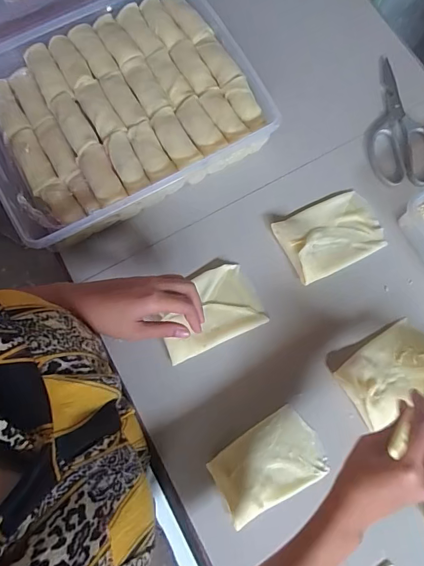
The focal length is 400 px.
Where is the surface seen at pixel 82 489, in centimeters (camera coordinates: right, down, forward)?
(-8.6, 13.7, 27.8)

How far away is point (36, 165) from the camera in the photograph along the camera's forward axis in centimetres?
55.4

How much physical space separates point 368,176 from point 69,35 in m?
0.465

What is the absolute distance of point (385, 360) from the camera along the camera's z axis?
1.655 feet

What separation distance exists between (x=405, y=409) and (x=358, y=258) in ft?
0.708

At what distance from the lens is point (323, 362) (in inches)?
20.13

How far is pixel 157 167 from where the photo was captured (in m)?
0.506

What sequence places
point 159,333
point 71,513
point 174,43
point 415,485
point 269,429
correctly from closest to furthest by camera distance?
point 71,513
point 415,485
point 159,333
point 269,429
point 174,43

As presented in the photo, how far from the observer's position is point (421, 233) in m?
0.529

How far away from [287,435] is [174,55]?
524 mm

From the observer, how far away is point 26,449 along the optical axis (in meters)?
0.263

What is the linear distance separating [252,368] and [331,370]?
98mm

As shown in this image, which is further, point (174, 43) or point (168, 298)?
point (174, 43)

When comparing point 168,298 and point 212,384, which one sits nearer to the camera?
point 168,298

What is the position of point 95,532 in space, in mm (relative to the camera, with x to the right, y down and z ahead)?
(-72, 155, 263)

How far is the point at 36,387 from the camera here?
29.5 centimetres

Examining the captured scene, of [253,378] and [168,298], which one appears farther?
[253,378]

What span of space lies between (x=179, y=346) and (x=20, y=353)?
23.4cm

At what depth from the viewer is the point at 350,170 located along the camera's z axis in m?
0.564

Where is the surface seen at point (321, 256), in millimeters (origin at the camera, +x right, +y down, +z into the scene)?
(145, -35, 527)

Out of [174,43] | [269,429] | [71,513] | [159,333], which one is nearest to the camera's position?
[71,513]

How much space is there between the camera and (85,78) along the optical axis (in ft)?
1.779

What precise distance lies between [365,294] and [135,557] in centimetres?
39.0
